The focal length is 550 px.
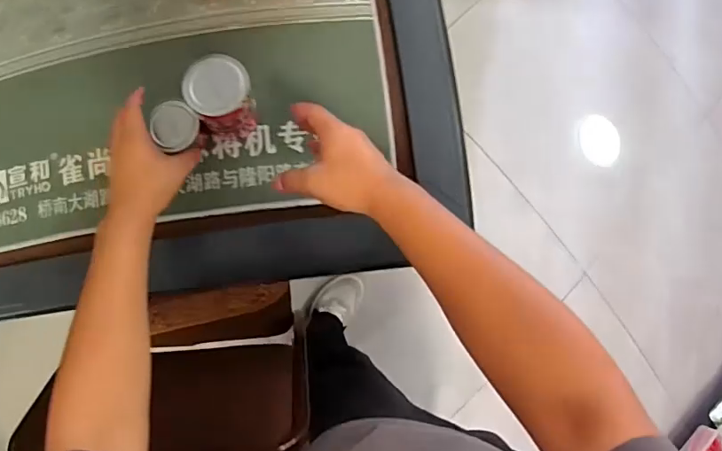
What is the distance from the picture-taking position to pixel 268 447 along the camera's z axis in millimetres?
570

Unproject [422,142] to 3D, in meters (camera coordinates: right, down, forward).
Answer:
(0.081, -0.110, 0.703)

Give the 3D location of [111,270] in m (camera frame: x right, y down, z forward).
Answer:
(-0.219, 0.034, 0.445)

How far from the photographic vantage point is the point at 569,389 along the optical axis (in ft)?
1.073

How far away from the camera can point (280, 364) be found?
71.0 centimetres

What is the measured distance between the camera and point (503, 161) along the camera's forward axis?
4.970 ft

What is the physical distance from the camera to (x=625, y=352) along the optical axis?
5.120 feet

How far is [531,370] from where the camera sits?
35.0 cm

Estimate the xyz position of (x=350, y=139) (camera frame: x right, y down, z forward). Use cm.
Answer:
(-0.9, -8.1, 50.9)

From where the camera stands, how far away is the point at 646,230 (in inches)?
62.02

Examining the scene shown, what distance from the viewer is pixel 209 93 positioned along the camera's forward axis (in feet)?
1.673

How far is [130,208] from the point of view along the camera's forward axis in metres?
0.480
